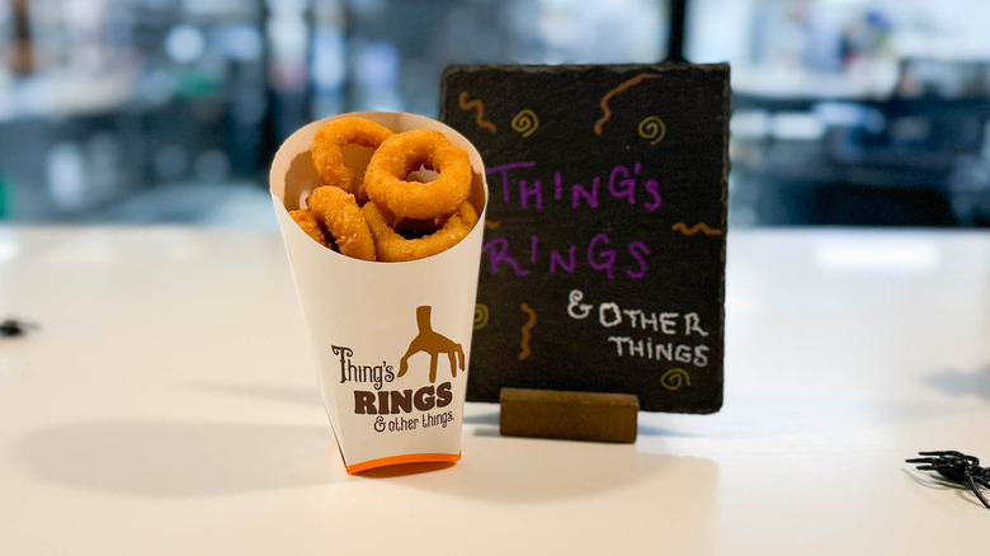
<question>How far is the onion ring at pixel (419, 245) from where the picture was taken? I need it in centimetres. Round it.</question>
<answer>Somewhere near 55 centimetres.</answer>
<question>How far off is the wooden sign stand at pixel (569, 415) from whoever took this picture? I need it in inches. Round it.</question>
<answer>Around 25 inches.</answer>
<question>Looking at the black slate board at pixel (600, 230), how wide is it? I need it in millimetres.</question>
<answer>I'd say 134 millimetres.</answer>
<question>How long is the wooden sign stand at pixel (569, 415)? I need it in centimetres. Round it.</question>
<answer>Probably 7 centimetres.</answer>
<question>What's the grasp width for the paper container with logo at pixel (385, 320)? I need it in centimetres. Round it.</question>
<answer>Around 8 centimetres across.</answer>
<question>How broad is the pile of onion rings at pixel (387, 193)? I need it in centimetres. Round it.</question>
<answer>That'd be about 8 centimetres.</answer>
